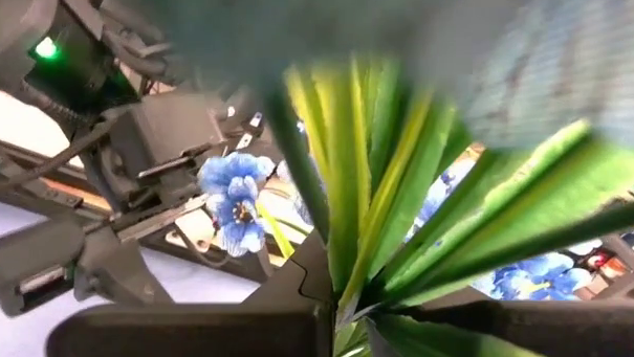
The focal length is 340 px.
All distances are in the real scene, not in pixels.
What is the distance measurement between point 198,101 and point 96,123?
0.07 metres

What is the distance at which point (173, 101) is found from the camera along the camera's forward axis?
18.4 centimetres

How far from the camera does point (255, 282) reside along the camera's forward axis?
1.401 feet

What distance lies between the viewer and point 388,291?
0.229 ft

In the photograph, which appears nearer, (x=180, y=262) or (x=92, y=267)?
(x=92, y=267)

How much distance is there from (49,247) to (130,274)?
4.0 cm

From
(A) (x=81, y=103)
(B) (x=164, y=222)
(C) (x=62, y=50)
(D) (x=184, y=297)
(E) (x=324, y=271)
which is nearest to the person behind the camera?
(E) (x=324, y=271)

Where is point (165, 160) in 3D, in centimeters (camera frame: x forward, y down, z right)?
(18.0, -0.9, -8.0)

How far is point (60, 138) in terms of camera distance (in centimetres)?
47.2

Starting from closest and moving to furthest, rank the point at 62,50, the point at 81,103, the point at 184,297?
the point at 62,50, the point at 81,103, the point at 184,297

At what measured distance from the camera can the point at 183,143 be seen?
184 mm

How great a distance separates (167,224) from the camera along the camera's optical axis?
234mm

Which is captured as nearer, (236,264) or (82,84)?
(82,84)

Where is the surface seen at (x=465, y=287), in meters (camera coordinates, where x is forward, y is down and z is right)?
(0.064, 0.021, 0.028)

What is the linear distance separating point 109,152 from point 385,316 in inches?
7.45

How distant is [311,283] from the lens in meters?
0.07

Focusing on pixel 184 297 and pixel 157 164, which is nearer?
pixel 157 164

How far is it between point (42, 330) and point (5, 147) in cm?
24.9

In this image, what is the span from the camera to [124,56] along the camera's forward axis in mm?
209

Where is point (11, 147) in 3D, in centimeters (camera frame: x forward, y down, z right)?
(41.3, -3.8, -37.2)

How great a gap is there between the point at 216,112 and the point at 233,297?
0.27 metres

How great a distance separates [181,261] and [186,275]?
22 millimetres

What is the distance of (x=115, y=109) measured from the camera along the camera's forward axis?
0.704 ft
